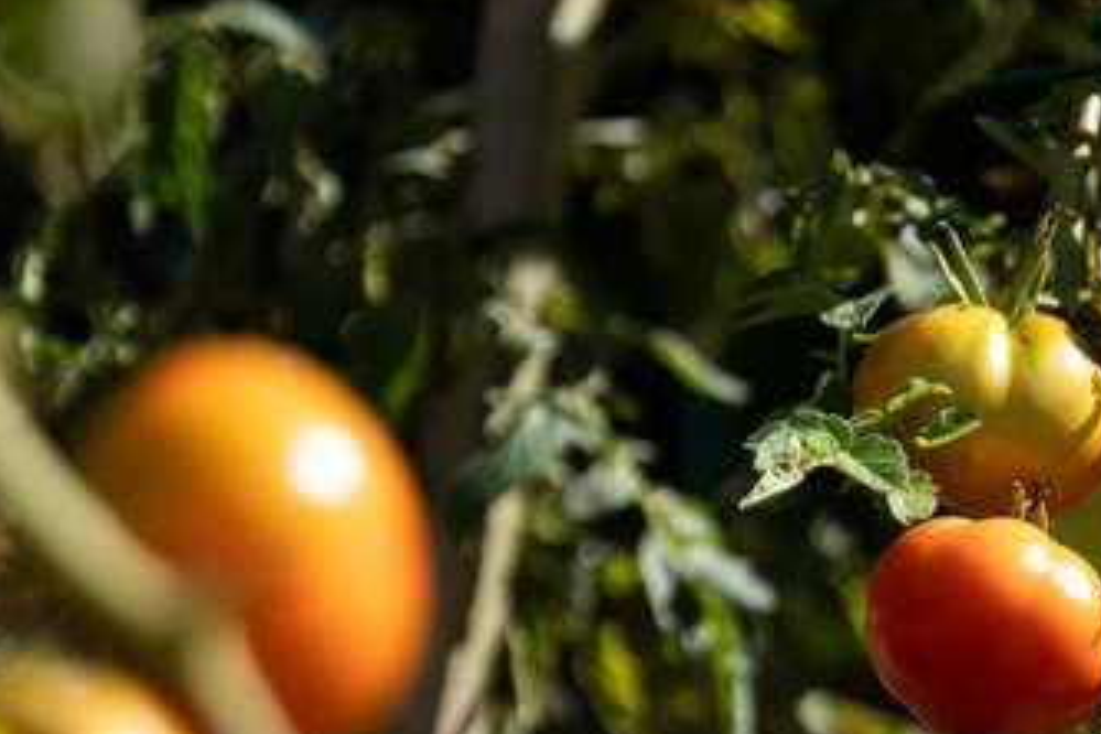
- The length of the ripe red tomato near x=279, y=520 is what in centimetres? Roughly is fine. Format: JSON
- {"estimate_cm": 6}
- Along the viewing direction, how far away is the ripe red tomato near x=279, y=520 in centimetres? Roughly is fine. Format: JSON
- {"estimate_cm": 45}
